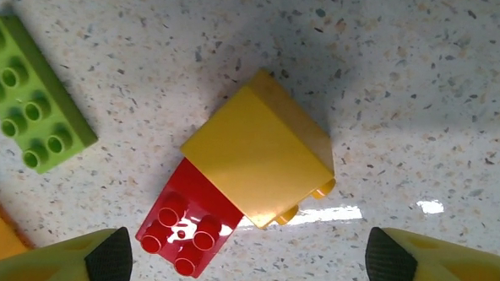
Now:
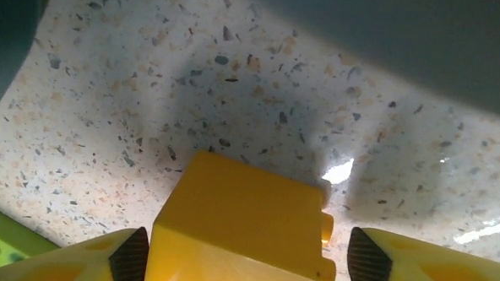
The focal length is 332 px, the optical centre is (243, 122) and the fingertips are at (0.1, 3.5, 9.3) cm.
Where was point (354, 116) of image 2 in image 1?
[386, 93]
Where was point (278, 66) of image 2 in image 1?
[356, 35]
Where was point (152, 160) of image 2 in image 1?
[218, 64]
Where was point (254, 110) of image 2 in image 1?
[321, 59]
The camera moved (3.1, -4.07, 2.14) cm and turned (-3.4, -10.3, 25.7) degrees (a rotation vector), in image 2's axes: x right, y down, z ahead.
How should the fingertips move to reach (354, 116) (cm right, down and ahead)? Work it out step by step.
In image 1: (386, 93)
Lens distortion: small
With the camera's turn undone = (386, 93) rotated by (3.4, 10.3, -25.7) degrees = (428, -10)
Parallax in y = -10 - 116 = -126 px
Pixels from centre = -10 - 122 = -132 px
Depth = (focal length * move down - pixels from centre * move ahead) / parallax = (332 * (-4.07) - (-132) * 2.14) / (-126) = (-1351.24 - (-282.48)) / (-126) = -1068.76 / (-126) = 8.5 cm
Right of the camera = (x - centre x) * depth / focal length = (354 - 243) * 8.5 / 332 = 2.8 cm
Down from the camera = (y - centre y) * depth / focal length = (116 - 122) * 8.5 / 332 = -0.2 cm
Offset = (right, down, depth) - fingertips = (2.8, -0.2, 8.5) - (0.1, 3.5, 9.3) = (2.7, -3.7, -0.8) cm
Is that point where the fingertips would close? no
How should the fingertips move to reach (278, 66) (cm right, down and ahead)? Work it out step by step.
In image 1: (356, 35)
Lens distortion: small
With the camera's turn undone = (356, 35) rotated by (3.4, 10.3, -25.7) degrees = (369, -51)
Parallax in y = -51 - 66 = -117 px
Pixels from centre = -51 - 122 = -173 px
Depth = (focal length * move down - pixels from centre * move ahead) / parallax = (332 * (-4.07) - (-173) * 2.14) / (-117) = (-1351.24 - (-370.22)) / (-117) = -981.02 / (-117) = 8.4 cm
Right of the camera = (x - centre x) * depth / focal length = (278 - 243) * 8.4 / 332 = 0.9 cm
Down from the camera = (y - centre y) * depth / focal length = (66 - 122) * 8.4 / 332 = -1.4 cm
Offset = (right, down, depth) - fingertips = (0.9, -1.4, 8.4) - (0.1, 3.5, 9.3) = (0.8, -4.9, -0.9) cm
Is that point where the fingertips would close? no
